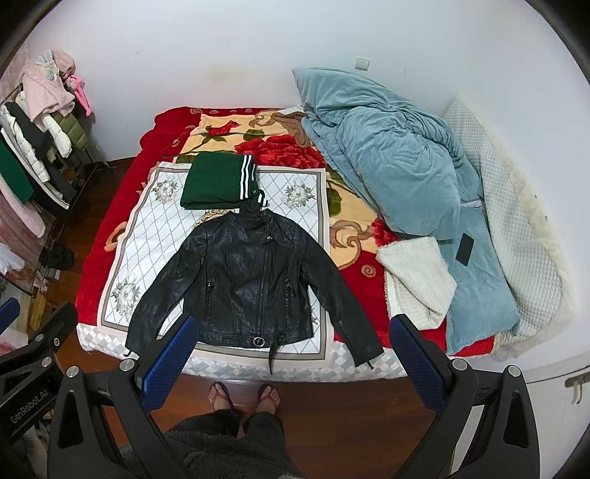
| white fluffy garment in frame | 1. |
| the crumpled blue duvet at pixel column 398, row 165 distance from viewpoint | 705 mm. |
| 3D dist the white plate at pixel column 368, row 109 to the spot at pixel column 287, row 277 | Not visible. |
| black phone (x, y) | column 464, row 248 |
